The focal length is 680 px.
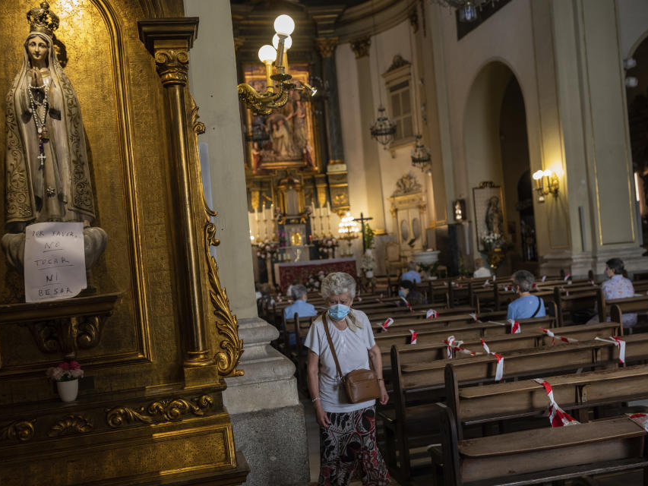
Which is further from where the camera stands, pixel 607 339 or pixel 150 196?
pixel 607 339

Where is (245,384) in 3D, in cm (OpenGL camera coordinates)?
(-45, -82, -395)

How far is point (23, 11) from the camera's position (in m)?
3.38

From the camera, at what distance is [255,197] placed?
22.0m

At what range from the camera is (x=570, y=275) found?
1184 centimetres

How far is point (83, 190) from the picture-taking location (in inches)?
130

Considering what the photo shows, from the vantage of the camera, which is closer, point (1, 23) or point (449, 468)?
point (449, 468)

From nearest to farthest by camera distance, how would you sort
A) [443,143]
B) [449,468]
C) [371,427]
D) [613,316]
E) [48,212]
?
[449,468] → [48,212] → [371,427] → [613,316] → [443,143]

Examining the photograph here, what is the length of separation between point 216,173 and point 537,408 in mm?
2348

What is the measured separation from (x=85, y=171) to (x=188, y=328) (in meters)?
0.92

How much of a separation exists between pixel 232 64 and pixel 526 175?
1708 cm

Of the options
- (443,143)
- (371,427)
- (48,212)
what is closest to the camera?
(48,212)

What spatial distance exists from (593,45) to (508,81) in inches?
182

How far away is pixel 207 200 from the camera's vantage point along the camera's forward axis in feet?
13.5

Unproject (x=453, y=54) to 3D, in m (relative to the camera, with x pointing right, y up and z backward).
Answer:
(3.45, 5.02, -18.02)

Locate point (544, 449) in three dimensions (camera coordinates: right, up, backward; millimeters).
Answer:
(820, -767, -2517)

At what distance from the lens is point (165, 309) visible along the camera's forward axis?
349 centimetres

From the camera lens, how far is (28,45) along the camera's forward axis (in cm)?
319

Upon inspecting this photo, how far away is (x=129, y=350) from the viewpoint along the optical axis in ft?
11.3

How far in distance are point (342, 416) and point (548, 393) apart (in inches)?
44.2

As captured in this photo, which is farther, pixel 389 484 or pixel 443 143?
pixel 443 143

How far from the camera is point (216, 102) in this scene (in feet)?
14.2

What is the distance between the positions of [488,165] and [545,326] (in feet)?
40.0
